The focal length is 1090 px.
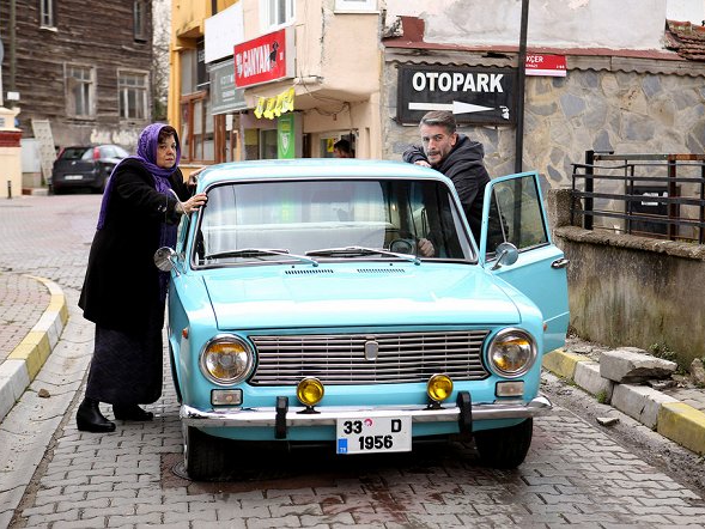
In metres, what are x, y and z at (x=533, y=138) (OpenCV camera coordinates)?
(2.60, -1.82, 15.69)

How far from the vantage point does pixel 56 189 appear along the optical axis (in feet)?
116

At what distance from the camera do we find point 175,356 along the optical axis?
233 inches

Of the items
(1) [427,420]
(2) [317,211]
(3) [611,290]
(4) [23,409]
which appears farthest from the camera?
(3) [611,290]

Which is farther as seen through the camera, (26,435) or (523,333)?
(26,435)

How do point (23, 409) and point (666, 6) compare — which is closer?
point (23, 409)

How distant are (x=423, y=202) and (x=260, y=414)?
1931 millimetres

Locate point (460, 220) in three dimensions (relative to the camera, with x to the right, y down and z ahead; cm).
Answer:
(64, -26, 645)

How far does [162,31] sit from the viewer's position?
53292 mm

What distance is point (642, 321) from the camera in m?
8.52

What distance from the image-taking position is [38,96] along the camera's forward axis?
41.1 meters

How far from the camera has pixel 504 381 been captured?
531cm

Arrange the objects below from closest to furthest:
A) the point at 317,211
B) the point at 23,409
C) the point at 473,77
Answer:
the point at 317,211
the point at 23,409
the point at 473,77

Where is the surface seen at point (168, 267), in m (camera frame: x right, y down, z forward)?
(-1.02, 0.02, 6.06)

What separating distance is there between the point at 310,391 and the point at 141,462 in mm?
1437

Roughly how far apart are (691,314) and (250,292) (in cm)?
373

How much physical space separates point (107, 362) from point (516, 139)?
9.38 meters

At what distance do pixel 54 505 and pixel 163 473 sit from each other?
2.25 feet

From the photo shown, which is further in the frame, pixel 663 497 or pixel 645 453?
pixel 645 453

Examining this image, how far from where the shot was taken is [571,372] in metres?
8.52

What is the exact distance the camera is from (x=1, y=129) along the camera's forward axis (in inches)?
1323

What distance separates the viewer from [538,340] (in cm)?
535

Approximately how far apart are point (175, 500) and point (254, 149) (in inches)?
682
